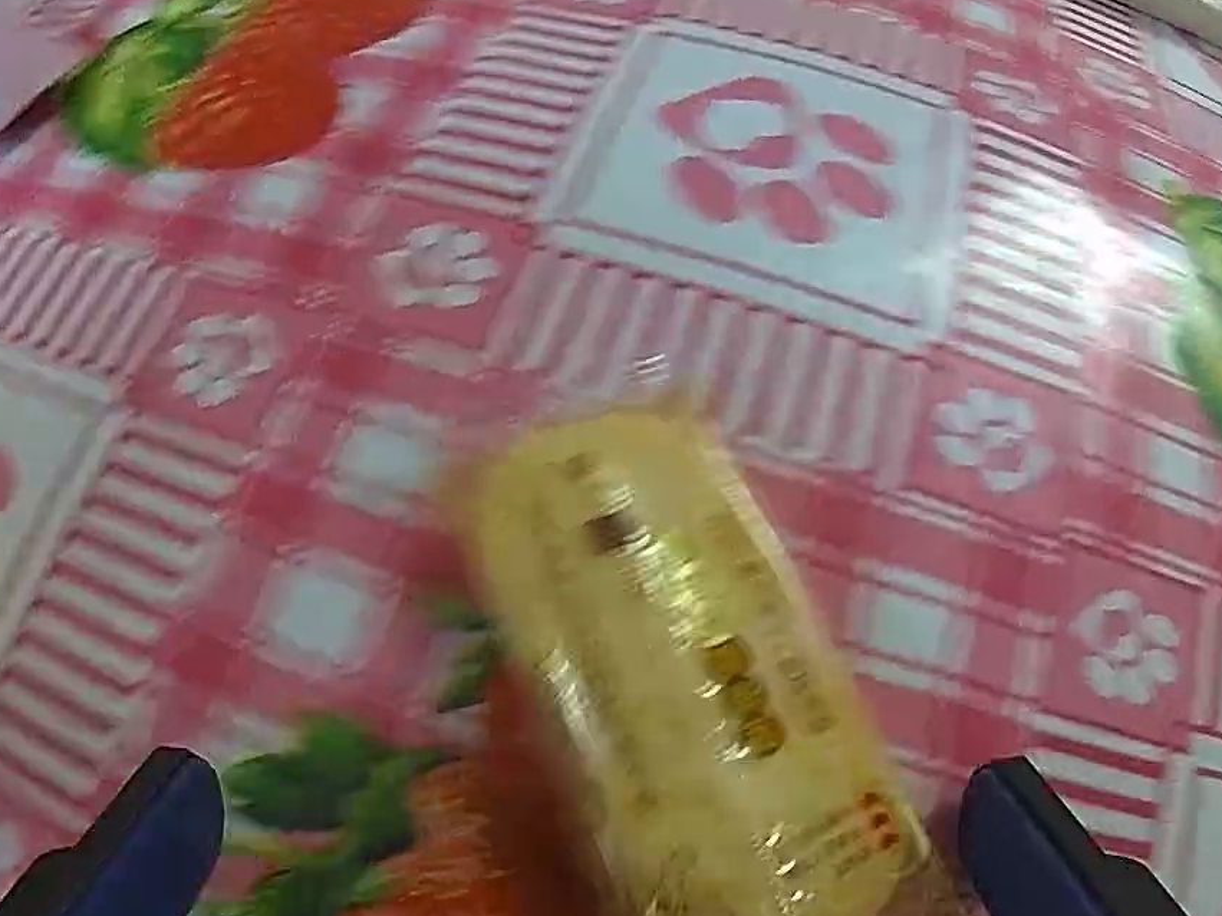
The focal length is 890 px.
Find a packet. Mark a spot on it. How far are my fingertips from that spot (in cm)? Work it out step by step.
Where the fingertips would meet: at (593, 750), depth ≈ 12.9 cm
Packet: at (773, 880), depth ≈ 9.5 cm
Forward = object depth - fingertip depth = 9.5 - 12.9 = -3.4 cm
Right of the fingertips ≈ 2.1 cm
Down from the fingertips ≈ 0.7 cm
Total distance = √(forward² + right² + down²) = √((-3.4)² + 2.1² + 0.7²) = 4.1 cm
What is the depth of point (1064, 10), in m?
0.188
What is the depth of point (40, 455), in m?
0.132
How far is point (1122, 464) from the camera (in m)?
0.131
